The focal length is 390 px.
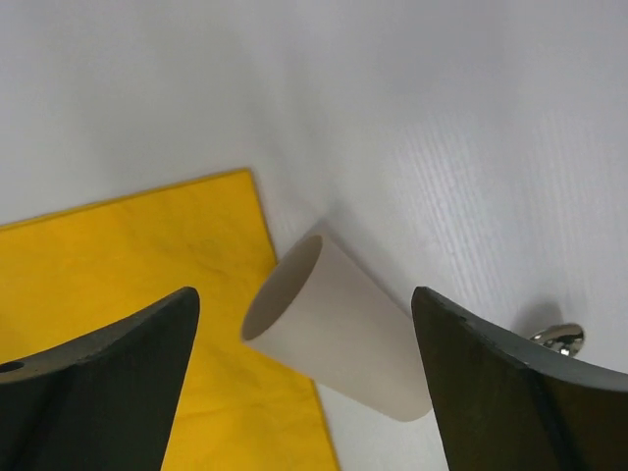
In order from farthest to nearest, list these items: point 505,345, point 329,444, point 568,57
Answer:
point 329,444 → point 568,57 → point 505,345

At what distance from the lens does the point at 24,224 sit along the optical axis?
292 millimetres

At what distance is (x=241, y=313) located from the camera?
304 mm

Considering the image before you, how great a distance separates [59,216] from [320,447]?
0.289 meters

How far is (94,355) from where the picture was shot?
0.080 meters

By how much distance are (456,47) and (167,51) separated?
0.613 ft

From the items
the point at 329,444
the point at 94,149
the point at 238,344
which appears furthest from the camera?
the point at 329,444

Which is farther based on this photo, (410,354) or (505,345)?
(410,354)

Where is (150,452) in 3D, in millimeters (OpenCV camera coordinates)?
(-45, 59, 104)

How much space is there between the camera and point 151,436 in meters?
0.105

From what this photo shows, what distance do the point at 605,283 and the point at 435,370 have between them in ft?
0.778

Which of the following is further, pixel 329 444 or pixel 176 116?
pixel 329 444

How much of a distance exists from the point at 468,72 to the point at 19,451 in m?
0.273

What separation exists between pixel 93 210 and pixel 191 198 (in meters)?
0.077

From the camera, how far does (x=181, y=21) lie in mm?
245

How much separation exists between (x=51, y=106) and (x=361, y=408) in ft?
1.091

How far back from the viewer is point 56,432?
0.066 meters

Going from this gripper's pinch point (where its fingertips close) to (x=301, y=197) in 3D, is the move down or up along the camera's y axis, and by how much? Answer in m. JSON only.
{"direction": "up", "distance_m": 0.049}

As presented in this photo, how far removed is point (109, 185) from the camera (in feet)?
0.922

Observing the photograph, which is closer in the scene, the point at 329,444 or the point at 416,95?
the point at 416,95

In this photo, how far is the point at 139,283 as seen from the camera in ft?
0.990

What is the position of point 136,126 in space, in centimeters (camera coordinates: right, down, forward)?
(-12.3, -7.9, 26.6)

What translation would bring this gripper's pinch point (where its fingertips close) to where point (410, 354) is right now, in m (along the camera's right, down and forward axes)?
(0.067, 0.055, 0.100)

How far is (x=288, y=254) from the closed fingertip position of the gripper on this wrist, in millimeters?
133

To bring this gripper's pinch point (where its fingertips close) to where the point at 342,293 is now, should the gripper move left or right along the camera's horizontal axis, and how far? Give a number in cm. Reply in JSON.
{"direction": "right", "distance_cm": 2.1}

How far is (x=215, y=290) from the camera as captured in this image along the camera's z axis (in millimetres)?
299

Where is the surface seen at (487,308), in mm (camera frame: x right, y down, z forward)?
(132, 53, 292)
